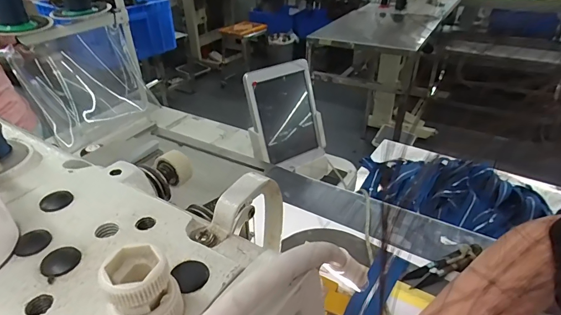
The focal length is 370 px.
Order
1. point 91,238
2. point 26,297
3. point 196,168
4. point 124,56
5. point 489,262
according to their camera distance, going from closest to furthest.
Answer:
point 26,297
point 91,238
point 489,262
point 196,168
point 124,56

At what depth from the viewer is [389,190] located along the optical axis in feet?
2.971

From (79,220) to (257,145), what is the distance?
0.582 metres

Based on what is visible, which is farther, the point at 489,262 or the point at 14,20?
the point at 14,20

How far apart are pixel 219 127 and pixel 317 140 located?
300 mm

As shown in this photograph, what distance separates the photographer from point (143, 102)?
38.48 inches

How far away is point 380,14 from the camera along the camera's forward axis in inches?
94.69

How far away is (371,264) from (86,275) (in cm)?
38.6

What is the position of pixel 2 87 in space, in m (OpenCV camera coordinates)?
(-0.779, -0.197, 1.006)

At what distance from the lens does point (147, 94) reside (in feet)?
3.127

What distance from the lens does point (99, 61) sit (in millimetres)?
800

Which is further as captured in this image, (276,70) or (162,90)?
(162,90)

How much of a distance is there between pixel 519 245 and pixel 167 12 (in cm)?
136.2

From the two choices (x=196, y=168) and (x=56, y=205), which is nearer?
(x=56, y=205)

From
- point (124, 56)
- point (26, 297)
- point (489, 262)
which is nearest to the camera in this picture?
point (26, 297)

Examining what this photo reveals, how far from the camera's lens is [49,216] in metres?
0.140

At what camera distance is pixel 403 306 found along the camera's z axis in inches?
15.76

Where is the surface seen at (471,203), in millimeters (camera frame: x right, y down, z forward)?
(436, 105, 843)

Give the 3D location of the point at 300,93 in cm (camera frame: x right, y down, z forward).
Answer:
(4.1, -13.2, 75.4)

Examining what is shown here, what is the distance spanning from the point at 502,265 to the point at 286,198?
284mm

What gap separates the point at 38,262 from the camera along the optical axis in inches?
4.75

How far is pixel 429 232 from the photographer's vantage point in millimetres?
505

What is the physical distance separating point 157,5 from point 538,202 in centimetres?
135.0
